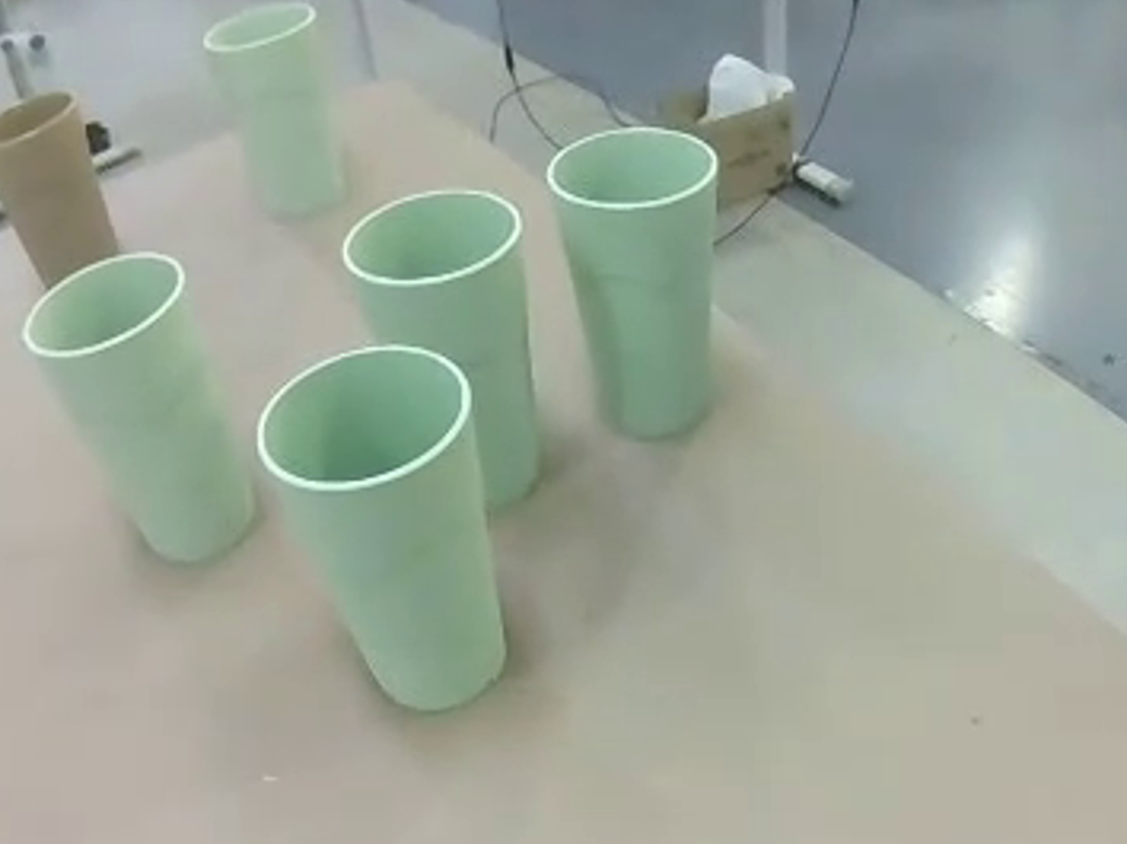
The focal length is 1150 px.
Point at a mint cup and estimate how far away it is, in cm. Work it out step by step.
Location: (364, 444)
Edge pixels: (301, 543), (487, 517)
Apparent size = √((487 − 301)² + (543 − 517)²) = 188 px
True size ≈ 7.9 cm
Depth = focal length × true size ÷ apparent size = 1150 × 7.9 ÷ 188 = 48.3 cm
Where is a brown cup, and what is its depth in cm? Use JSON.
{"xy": [33, 151], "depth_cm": 73.0}
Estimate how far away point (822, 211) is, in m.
2.54
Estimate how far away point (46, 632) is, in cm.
61.3
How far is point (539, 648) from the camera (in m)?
0.57
